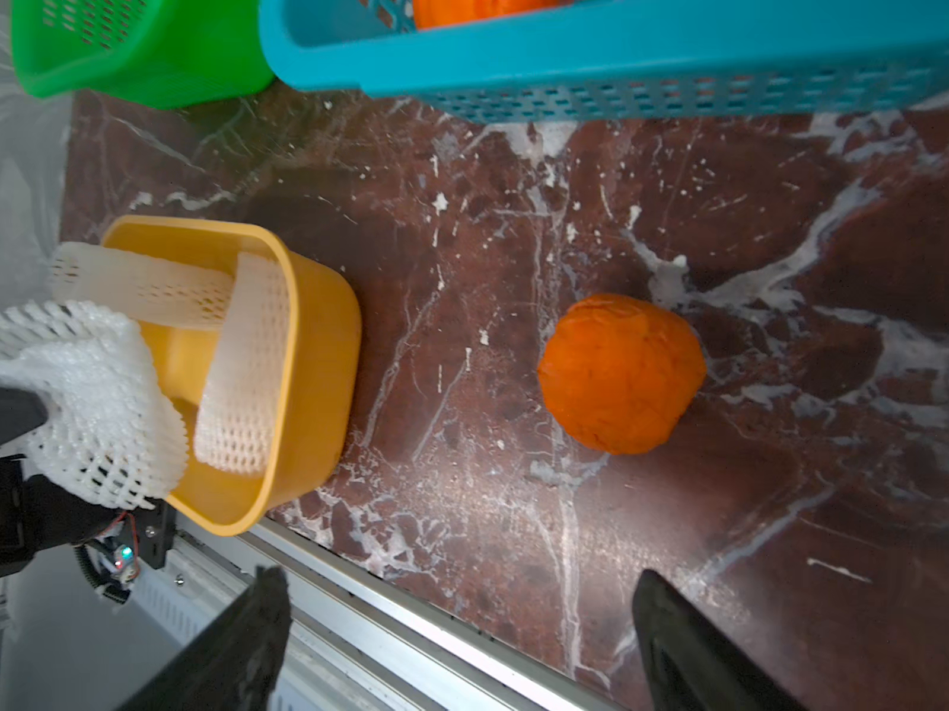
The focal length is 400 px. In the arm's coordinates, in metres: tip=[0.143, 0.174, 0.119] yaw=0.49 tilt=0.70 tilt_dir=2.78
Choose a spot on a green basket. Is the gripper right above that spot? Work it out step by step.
Green basket: at (155, 53)
Where the gripper would land: (573, 479)
Gap right in the image ≈ -0.228 m
Gap up in the image ≈ 0.227 m
Image right, in the arm's axes = (cos(yaw), sin(yaw)) = (cos(0.49), sin(0.49)) = (0.882, 0.471)
Image up, in the arm's axes = (-sin(yaw), cos(yaw)) = (-0.471, 0.882)
Move = gap right × image right + gap up × image up = -0.228 × (0.882, 0.471) + 0.227 × (-0.471, 0.882) = (-0.308, 0.093) m
New position = tip + move = (0.143, 0.174) + (-0.308, 0.093) = (-0.165, 0.267) m
Distance to move = √((-0.308)² + 0.093²) = 0.322 m
Lined up (within 0.02 m)? 0.322 ≥ 0.02, so no
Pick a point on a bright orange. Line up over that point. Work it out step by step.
Bright orange: at (621, 371)
Where the gripper would land: (573, 479)
Gap right in the image ≈ 0.029 m
Gap up in the image ≈ 0.048 m
Image right, in the arm's axes = (cos(yaw), sin(yaw)) = (cos(0.49), sin(0.49)) = (0.882, 0.471)
Image up, in the arm's axes = (-sin(yaw), cos(yaw)) = (-0.471, 0.882)
Move = gap right × image right + gap up × image up = 0.029 × (0.882, 0.471) + 0.048 × (-0.471, 0.882) = (0.003, 0.056) m
New position = tip + move = (0.143, 0.174) + (0.003, 0.056) = (0.146, 0.230) m
Distance to move = √(0.003² + 0.056²) = 0.056 m
Lined up already (within 0.02 m)? 0.056 ≥ 0.02, so no
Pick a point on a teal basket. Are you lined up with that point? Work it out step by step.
Teal basket: at (586, 60)
Where the gripper would land: (573, 479)
Gap right in the image ≈ 0.028 m
Gap up in the image ≈ 0.118 m
Image right, in the arm's axes = (cos(yaw), sin(yaw)) = (cos(0.49), sin(0.49)) = (0.882, 0.471)
Image up, in the arm's axes = (-sin(yaw), cos(yaw)) = (-0.471, 0.882)
Move = gap right × image right + gap up × image up = 0.028 × (0.882, 0.471) + 0.118 × (-0.471, 0.882) = (-0.031, 0.117) m
New position = tip + move = (0.143, 0.174) + (-0.031, 0.117) = (0.112, 0.291) m
Distance to move = √((-0.031)² + 0.117²) = 0.121 m
Lined up (within 0.02 m)? 0.121 ≥ 0.02, so no
